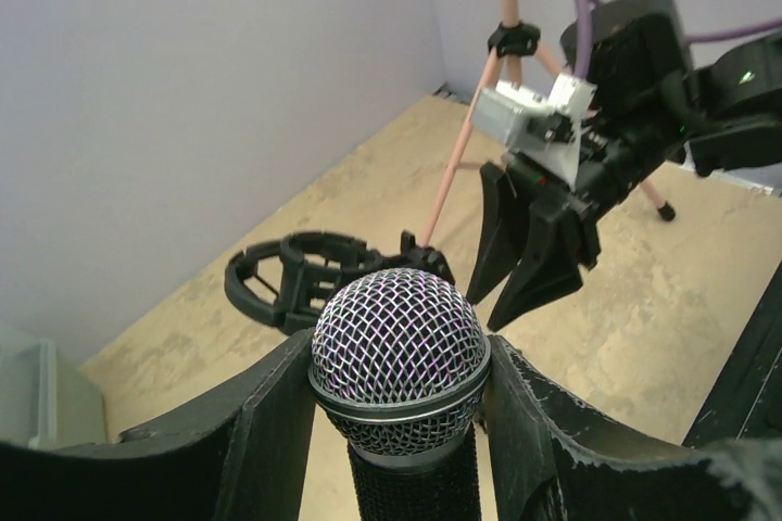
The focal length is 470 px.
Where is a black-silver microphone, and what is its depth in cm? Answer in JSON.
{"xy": [400, 342], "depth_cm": 12.0}
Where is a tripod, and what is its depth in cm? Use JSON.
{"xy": [515, 43], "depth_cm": 54.1}
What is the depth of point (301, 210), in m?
0.83
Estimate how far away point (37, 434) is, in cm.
47.6
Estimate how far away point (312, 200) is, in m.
0.84
